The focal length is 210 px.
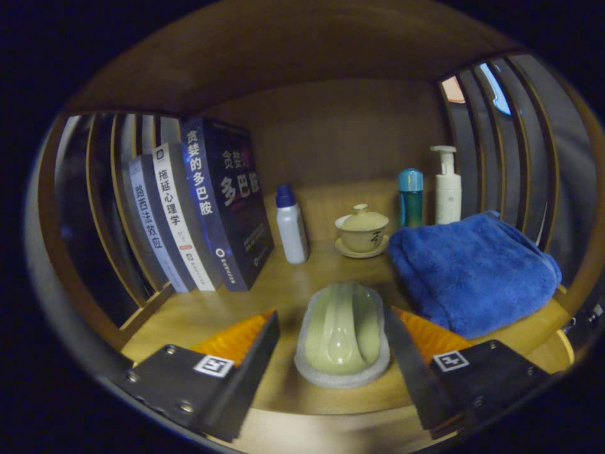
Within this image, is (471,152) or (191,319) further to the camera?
(471,152)

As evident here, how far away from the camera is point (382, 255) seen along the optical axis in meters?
0.291

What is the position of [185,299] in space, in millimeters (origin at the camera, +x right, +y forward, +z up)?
(-182, 259, -121)

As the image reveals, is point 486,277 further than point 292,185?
No

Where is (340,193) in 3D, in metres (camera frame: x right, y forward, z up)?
(0.068, 0.364, 0.070)

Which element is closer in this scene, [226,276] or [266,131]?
[226,276]

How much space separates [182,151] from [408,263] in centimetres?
30.0

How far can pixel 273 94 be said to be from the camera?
31.3cm

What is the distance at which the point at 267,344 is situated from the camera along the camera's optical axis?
0.110 meters

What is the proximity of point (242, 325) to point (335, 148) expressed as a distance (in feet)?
1.094

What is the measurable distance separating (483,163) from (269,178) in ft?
1.205

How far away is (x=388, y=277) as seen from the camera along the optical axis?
235 millimetres

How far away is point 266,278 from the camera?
0.292m

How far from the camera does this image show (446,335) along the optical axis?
3.11 inches

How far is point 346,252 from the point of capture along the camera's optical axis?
0.300m

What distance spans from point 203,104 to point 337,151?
295 millimetres

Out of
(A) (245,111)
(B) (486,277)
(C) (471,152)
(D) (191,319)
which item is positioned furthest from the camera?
(A) (245,111)

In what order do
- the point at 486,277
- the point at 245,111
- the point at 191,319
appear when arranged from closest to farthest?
1. the point at 486,277
2. the point at 191,319
3. the point at 245,111

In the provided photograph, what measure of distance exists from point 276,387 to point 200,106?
1.635 ft

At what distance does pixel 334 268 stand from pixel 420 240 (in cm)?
13.1

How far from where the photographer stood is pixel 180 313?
22.4cm

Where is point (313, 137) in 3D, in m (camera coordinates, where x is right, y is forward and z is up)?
(0.015, 0.335, 0.183)

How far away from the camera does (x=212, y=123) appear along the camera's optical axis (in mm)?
214
